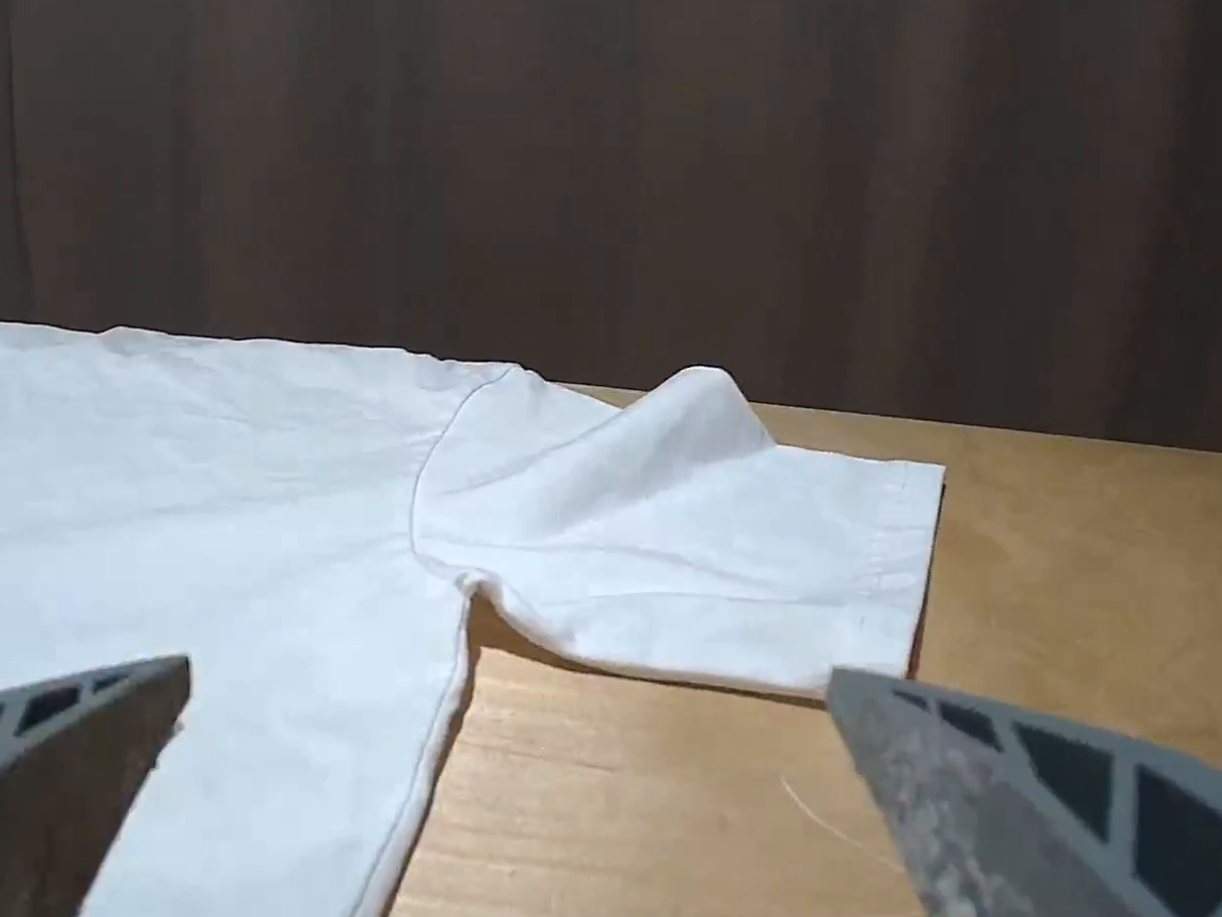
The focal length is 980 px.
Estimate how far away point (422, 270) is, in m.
1.06
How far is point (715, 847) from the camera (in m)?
0.20
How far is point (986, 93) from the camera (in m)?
0.89
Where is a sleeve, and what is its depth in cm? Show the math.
Position in the image: (653, 540)
Edge pixels: (418, 483), (930, 559)
Apparent span = sqrt((930 - 418)^2 + (559 - 483)^2) = 518 px
True span ≈ 17.5 cm
Distance from the camera = focal length * true span / apparent span = 980 * 17.5 / 518 = 33.1 cm
